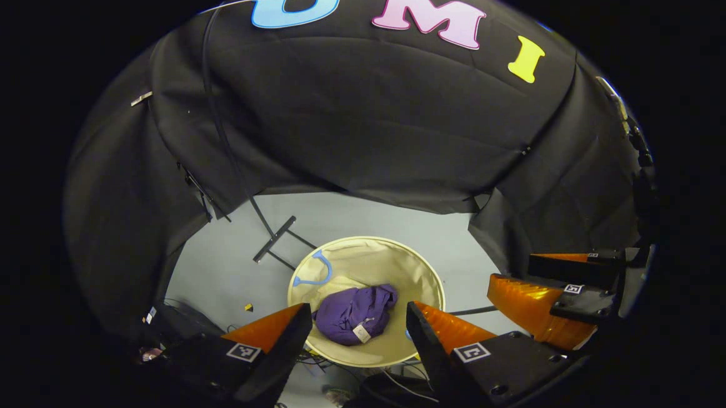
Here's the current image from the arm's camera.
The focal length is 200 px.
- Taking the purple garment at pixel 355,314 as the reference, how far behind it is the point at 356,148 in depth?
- The camera's distance to the point at 356,148 is greater than its distance to the purple garment at pixel 355,314 by 331 mm.
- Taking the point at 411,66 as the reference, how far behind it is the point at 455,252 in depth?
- The camera's distance to the point at 455,252 is greater than its distance to the point at 411,66 by 495 mm.
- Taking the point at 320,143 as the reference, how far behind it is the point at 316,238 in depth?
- The camera's distance to the point at 316,238 is greater than its distance to the point at 320,143 by 113 mm.
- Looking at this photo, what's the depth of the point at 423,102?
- The depth of the point at 423,102 is 600 mm.
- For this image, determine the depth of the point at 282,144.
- The distance between the camera and the point at 282,144 comes out to 741 mm.
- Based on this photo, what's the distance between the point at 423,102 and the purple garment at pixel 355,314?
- Measured in 3D, the distance from the point at 423,102 to the purple garment at pixel 355,314 is 787 mm.
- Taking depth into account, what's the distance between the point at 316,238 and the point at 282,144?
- The distance from the point at 316,238 to the point at 282,144 is 488 mm.
